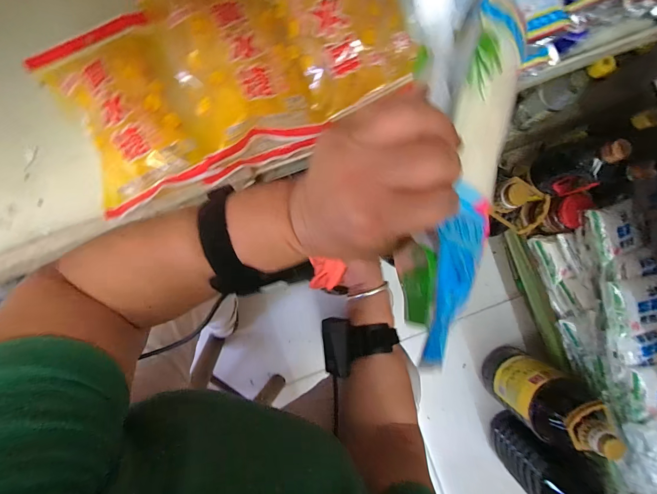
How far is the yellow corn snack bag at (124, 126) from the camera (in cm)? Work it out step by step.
Edges: (78, 34), (157, 193)
Physical size: about 21.0 cm
Apparent size = sqrt((157 - 78)^2 + (193 - 34)^2) = 178 px
Focal length: about 320 px
Distance = focal length * physical size / apparent size = 320 * 21.0 / 178 = 37.8 cm
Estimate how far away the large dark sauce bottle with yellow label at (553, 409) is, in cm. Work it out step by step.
Edges: (495, 348), (618, 460)
Physical size: about 40.2 cm
Apparent size = sqrt((618 - 495)^2 + (460 - 348)^2) = 166 px
Distance = focal length * physical size / apparent size = 320 * 40.2 / 166 = 77.5 cm
